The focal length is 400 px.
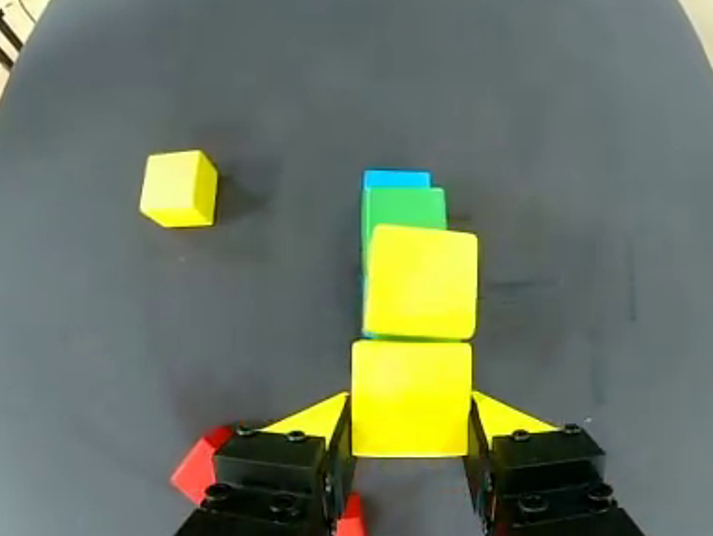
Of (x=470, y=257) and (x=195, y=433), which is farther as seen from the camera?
(x=195, y=433)

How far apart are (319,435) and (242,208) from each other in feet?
0.461

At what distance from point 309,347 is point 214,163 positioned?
0.367 feet

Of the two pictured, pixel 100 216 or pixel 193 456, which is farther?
pixel 100 216

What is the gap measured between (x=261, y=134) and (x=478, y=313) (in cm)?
15.2

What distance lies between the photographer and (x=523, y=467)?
6.8 cm

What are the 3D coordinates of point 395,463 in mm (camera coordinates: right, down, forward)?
(16, 96, 177)

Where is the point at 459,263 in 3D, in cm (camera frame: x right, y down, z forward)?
(2.7, -0.1, 10.3)

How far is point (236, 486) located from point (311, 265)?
130 mm

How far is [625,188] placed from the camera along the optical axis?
0.202 m

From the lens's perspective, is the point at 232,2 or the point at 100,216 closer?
the point at 100,216

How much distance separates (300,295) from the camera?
0.630 ft

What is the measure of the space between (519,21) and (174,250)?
272 millimetres

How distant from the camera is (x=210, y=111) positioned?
0.212 meters

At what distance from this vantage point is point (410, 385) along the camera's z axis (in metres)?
0.102

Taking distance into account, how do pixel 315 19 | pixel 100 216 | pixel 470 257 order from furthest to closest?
1. pixel 315 19
2. pixel 100 216
3. pixel 470 257

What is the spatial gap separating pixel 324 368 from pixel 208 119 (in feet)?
0.506

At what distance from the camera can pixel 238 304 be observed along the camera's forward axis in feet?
0.628

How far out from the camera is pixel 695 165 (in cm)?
20.6

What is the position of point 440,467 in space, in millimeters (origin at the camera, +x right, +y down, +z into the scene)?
(38, 100, 176)

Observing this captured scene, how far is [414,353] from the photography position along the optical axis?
0.103m

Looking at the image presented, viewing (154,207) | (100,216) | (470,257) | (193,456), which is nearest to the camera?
(470,257)

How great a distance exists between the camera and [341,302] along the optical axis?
0.191 meters
